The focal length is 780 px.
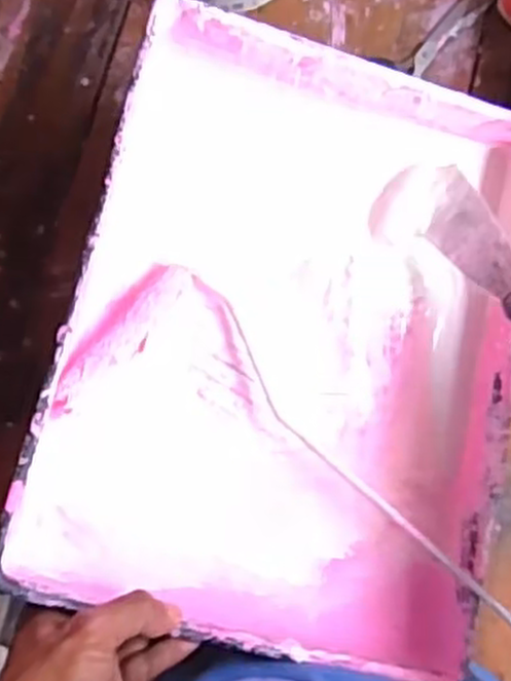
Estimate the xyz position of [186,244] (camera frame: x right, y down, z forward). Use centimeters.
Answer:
(-4.4, -6.1, 49.1)

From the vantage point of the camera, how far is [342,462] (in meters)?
0.50

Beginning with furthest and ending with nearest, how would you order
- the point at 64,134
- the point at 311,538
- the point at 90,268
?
1. the point at 64,134
2. the point at 311,538
3. the point at 90,268

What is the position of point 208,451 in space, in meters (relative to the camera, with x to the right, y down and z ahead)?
(-0.028, 0.063, 0.473)

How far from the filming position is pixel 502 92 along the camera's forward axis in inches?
23.16

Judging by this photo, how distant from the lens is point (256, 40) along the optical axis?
481 mm

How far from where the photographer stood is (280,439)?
0.49 metres

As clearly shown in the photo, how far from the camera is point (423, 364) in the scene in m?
0.52

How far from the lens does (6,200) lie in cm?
58.2

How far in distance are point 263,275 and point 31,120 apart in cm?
23.0

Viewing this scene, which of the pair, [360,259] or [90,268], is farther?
[360,259]

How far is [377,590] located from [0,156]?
0.40 meters

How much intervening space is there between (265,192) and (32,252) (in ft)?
0.60

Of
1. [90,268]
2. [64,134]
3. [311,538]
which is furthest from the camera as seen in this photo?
[64,134]

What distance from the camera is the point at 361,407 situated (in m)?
0.51

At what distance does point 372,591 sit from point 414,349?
14.9 centimetres

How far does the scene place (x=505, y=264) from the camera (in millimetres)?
482

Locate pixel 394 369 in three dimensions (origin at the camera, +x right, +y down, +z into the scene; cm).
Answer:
(9.1, 1.7, 52.1)

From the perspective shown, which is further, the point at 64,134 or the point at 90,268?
the point at 64,134

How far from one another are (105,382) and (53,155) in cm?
22.3

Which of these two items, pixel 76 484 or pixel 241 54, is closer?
pixel 76 484

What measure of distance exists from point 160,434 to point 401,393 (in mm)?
161

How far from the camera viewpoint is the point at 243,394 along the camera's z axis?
49.0 cm
